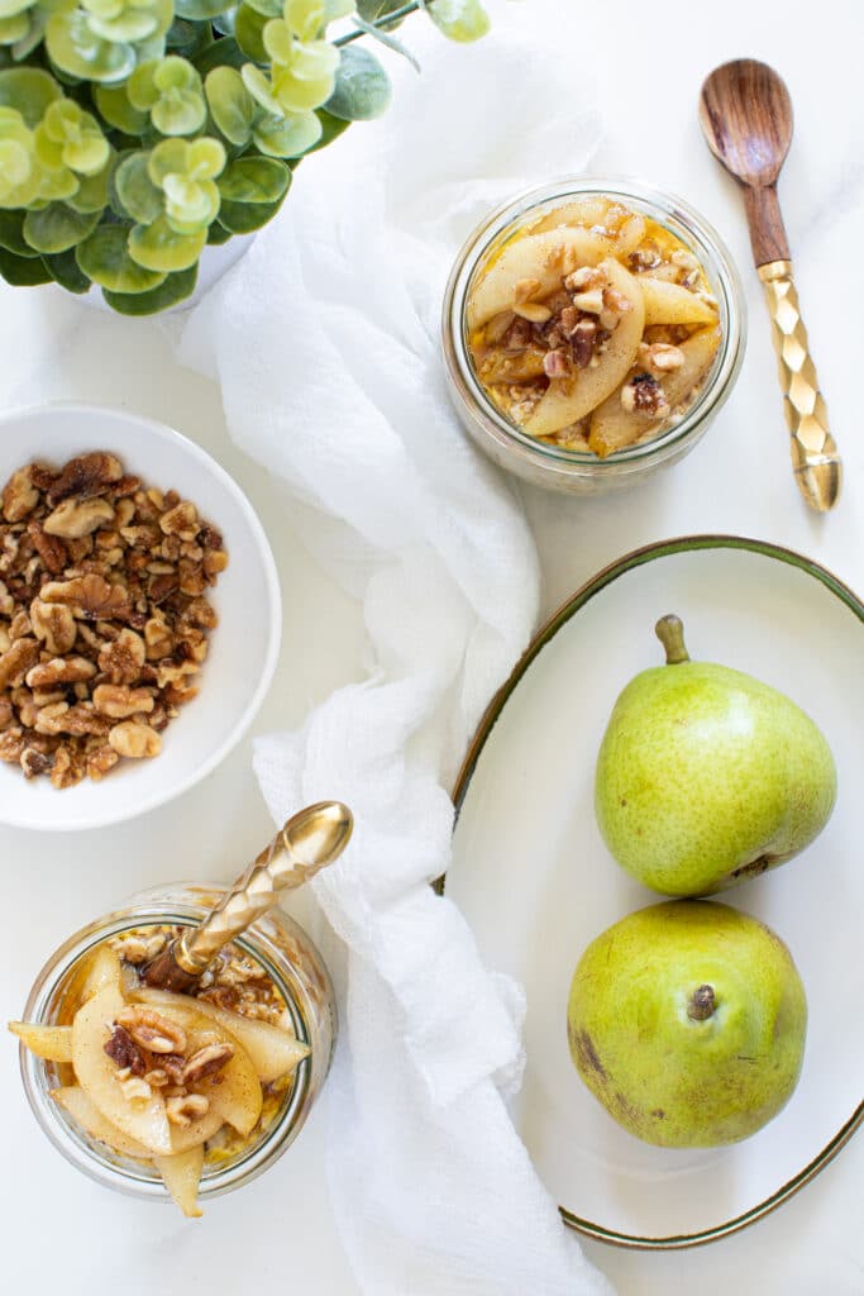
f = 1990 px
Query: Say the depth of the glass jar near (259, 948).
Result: ~561 mm.
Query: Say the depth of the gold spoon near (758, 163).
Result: ~592 mm.
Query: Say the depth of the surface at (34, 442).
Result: ~574 mm.
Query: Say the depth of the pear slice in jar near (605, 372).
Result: ~534 mm.
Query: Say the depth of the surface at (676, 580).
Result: ~592 mm.
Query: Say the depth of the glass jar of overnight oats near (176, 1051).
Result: ~542 mm.
